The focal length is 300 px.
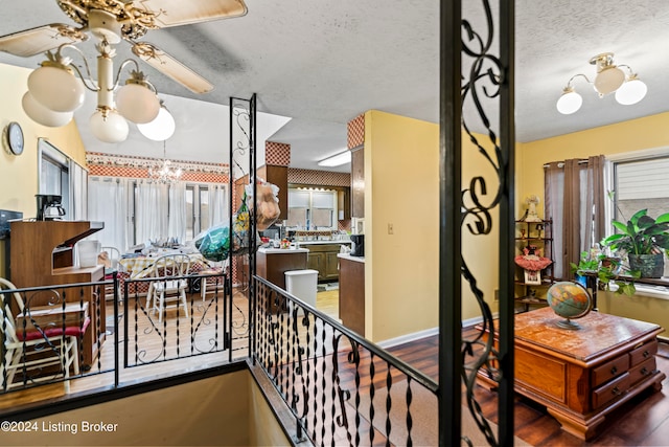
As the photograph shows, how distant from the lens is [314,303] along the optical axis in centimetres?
444

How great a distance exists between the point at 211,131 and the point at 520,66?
4631 millimetres

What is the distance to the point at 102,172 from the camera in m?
5.52

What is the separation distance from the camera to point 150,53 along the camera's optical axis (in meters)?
1.43

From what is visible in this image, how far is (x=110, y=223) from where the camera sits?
5.48 meters

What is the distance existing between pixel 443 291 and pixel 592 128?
4.49 metres

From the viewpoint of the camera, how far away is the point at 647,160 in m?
3.46

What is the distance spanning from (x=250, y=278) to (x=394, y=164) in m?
1.94

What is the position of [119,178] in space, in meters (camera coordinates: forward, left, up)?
(5.59, 4.03, 0.84)

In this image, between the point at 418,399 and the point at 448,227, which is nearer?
the point at 448,227

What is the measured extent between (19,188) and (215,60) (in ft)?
7.27

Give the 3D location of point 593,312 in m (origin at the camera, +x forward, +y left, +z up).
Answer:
(2.82, -2.44, -0.84)

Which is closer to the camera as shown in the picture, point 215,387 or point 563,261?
point 215,387

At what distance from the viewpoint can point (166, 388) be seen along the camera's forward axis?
2.48m

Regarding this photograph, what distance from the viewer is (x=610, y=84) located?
2066 millimetres

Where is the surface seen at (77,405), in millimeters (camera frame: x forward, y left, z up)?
(2188, 1882, -1334)

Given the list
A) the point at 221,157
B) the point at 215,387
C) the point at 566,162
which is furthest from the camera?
the point at 221,157

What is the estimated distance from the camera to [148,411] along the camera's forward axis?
2424 millimetres

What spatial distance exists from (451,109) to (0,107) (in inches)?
136

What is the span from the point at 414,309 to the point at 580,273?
6.08 feet

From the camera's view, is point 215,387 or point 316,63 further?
point 215,387

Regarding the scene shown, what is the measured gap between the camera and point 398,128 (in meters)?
3.36

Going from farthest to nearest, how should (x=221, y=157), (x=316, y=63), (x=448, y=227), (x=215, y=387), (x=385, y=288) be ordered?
(x=221, y=157) → (x=385, y=288) → (x=215, y=387) → (x=316, y=63) → (x=448, y=227)
